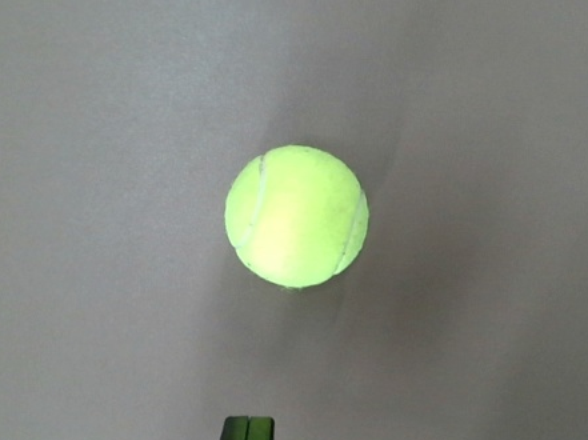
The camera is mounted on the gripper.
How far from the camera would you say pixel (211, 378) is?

28.0 centimeters

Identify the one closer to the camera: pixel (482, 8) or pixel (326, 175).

pixel (326, 175)

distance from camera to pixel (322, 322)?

28.0 centimeters

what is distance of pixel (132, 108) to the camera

26.5 centimeters

